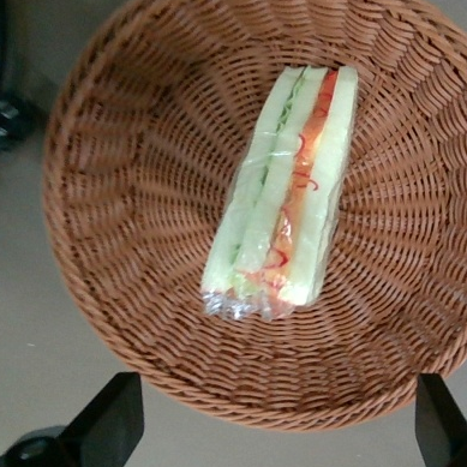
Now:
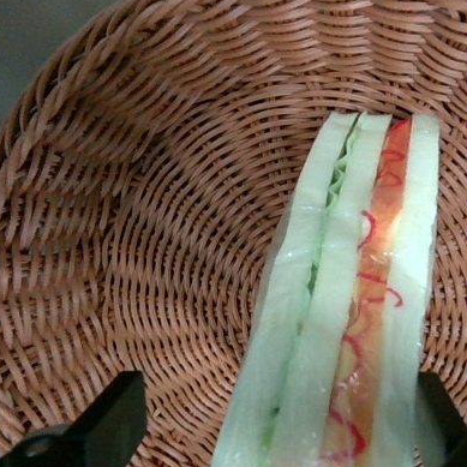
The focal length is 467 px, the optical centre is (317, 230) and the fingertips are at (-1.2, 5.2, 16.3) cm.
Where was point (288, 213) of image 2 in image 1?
[252, 136]
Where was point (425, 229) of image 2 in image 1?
[338, 144]
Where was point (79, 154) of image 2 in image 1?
[114, 103]
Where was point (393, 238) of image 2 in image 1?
[316, 149]
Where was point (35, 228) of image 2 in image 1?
[87, 156]
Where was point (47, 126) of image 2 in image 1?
[92, 84]
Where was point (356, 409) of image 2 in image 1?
[284, 243]
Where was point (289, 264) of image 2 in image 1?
[250, 166]
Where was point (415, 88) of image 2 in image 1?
[348, 46]
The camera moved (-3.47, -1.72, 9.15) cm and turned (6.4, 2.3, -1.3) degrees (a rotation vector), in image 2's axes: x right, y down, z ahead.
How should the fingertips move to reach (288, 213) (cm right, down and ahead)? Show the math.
In image 1: (252, 136)
Lens distortion: small
Without the rotation = (252, 136) rotated by (-6.4, -2.3, 1.3) degrees = (236, 187)
Disparity in x = 236 - 288 = -52 px
Pixels from centre = 236 - 317 = -81 px
Depth = (focal length * move right - pixels from centre * move ahead) / disparity = (467 * (-3.47) - (-81) * 9.15) / (-52) = (-1620.49 - (-741.15)) / (-52) = -879.34 / (-52) = 16.9 cm
Right of the camera = (x - centre x) * depth / focal length = (288 - 317) * 16.9 / 467 = -1.0 cm
Down from the camera = (y - centre y) * depth / focal length = (213 - 230) * 16.9 / 467 = -0.6 cm
Offset = (right, down, depth) - fingertips = (-1.0, -0.6, 16.9) - (-1.2, 5.2, 16.3) = (0.2, -5.8, 0.6) cm
If I closed now, would that point be between the fingertips? no
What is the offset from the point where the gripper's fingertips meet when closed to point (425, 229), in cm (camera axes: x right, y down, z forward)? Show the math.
In image 1: (338, 144)
Lens distortion: small
Without the rotation = (338, 144) rotated by (-6.4, -2.3, 1.3) degrees = (320, 197)
Disparity in x = 320 - 425 = -105 px
Pixels from centre = 320 - 317 = 3 px
Depth = (focal length * move right - pixels from centre * move ahead) / disparity = (467 * (-3.47) - 3 * 9.15) / (-105) = (-1620.49 - 27.45) / (-105) = -1647.94 / (-105) = 15.7 cm
Right of the camera = (x - centre x) * depth / focal length = (425 - 317) * 15.7 / 467 = 3.6 cm
Down from the camera = (y - centre y) * depth / focal length = (229 - 230) * 15.7 / 467 = 0.0 cm
Offset = (right, down, depth) - fingertips = (3.6, 0.0, 15.7) - (-1.2, 5.2, 16.3) = (4.8, -5.2, -0.6) cm
If I closed now, would that point be between the fingertips? no
